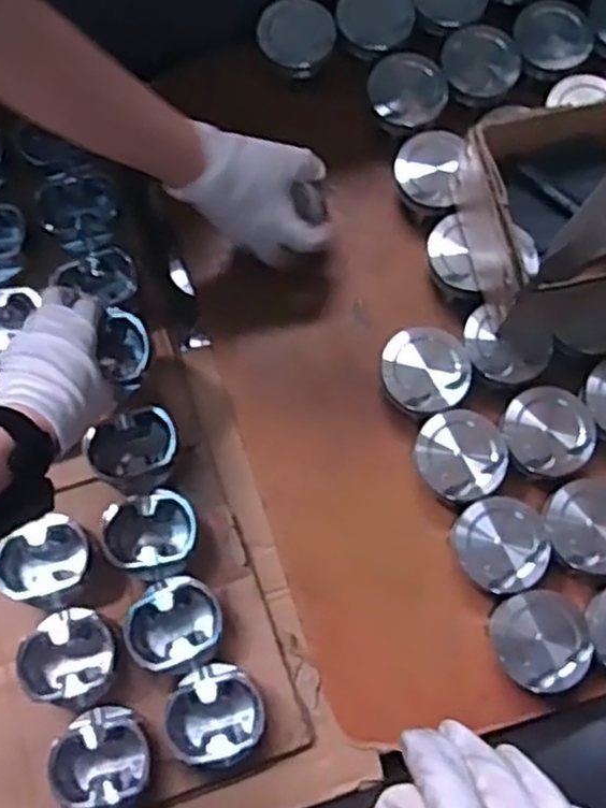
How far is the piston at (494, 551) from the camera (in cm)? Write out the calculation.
Opposite edges: (450, 544), (550, 544)
Physical span ≈ 8.2 cm
Span in pixels = 550 − 450 = 100 px
Focal length ≈ 770 px
Distance from the camera = focal length × physical span ÷ span in pixels = 770 × 8.2 ÷ 100 = 63.1 cm
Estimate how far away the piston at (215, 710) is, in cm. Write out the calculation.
Opposite edges: (215, 662), (215, 771)
Physical span ≈ 8.6 cm
Span in pixels = 771 − 662 = 109 px
Distance from the camera = focal length × physical span ÷ span in pixels = 770 × 8.6 ÷ 109 = 60.8 cm
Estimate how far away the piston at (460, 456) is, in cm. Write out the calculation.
Opposite edges: (412, 456), (509, 456)
Physical span ≈ 8.3 cm
Span in pixels = 509 − 412 = 97 px
Distance from the camera = focal length × physical span ÷ span in pixels = 770 × 8.3 ÷ 97 = 65.9 cm
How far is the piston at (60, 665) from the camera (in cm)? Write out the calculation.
Opposite edges: (73, 607), (73, 710)
Physical span ≈ 8.4 cm
Span in pixels = 710 − 607 = 103 px
Distance from the camera = focal length × physical span ÷ span in pixels = 770 × 8.4 ÷ 103 = 62.8 cm
